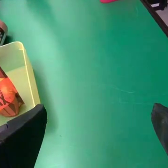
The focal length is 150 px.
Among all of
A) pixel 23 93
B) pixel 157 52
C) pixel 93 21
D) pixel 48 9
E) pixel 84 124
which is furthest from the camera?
pixel 48 9

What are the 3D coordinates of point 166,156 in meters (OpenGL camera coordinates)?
(0.131, -0.115, -0.234)

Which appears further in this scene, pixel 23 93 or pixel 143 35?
pixel 143 35

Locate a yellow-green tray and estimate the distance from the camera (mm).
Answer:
[30, 79], 271 mm

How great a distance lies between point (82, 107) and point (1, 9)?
1.580 ft

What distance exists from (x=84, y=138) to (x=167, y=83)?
200mm

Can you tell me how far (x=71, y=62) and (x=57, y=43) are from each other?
0.270 ft

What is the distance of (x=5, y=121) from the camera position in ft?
0.959

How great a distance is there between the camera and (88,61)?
0.358 m

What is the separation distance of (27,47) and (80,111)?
0.240 meters

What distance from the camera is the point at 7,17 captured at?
0.495 m

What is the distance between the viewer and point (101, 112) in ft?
0.936

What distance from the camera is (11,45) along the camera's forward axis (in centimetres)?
31.7

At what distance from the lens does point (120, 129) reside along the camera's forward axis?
0.264 m

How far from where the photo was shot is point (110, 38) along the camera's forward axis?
39.3cm

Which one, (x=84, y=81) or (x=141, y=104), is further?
(x=84, y=81)

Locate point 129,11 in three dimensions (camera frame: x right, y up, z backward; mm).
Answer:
(135, 215, -448)

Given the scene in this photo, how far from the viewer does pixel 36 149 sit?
0.088 meters
